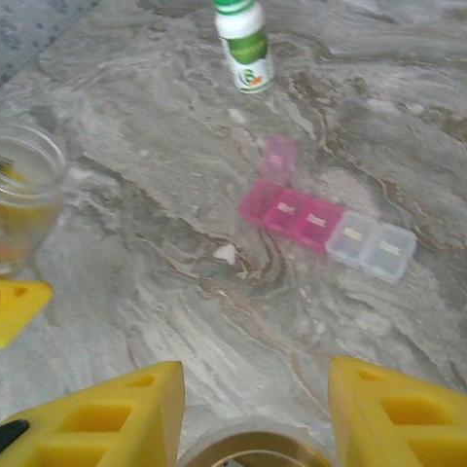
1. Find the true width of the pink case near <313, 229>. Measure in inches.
roughly 1.2 in
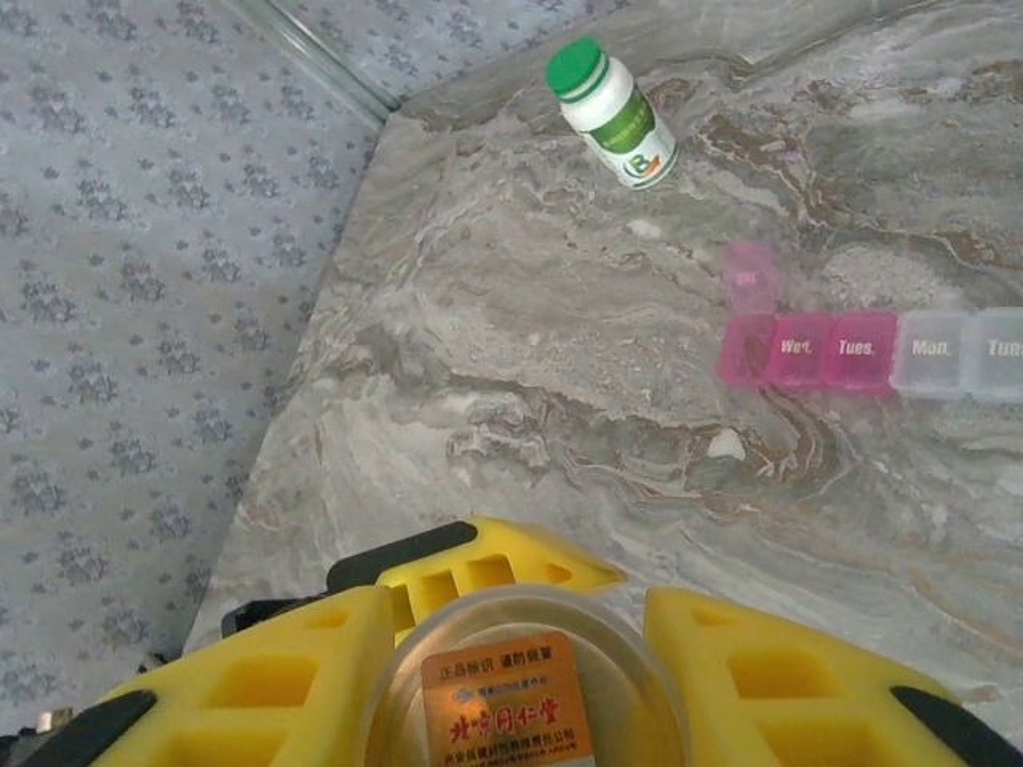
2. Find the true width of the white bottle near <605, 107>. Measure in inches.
roughly 1.8 in
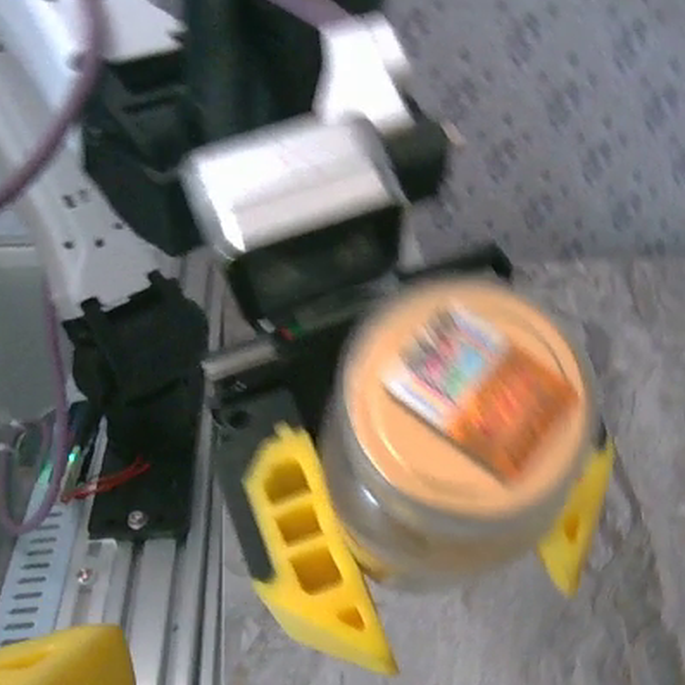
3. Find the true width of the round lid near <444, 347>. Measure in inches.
roughly 1.5 in
